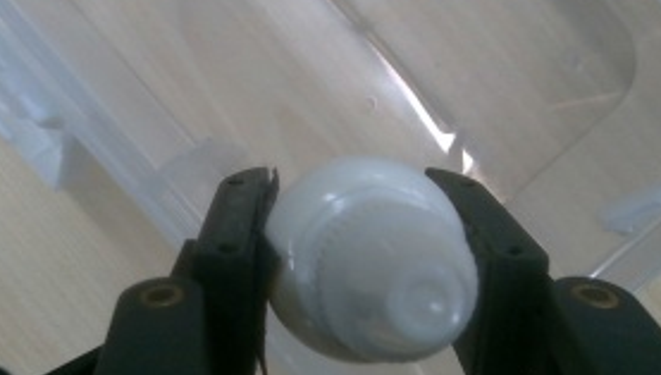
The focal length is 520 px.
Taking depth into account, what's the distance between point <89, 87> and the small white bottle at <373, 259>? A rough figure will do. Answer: 20 centimetres
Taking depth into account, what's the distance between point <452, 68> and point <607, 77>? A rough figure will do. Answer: 7 centimetres
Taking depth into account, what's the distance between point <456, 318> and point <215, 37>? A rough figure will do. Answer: 19 centimetres
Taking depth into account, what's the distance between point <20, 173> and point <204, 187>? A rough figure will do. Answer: 8 centimetres
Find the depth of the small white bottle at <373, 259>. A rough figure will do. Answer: 7 centimetres
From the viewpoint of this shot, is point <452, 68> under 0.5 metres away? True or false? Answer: true
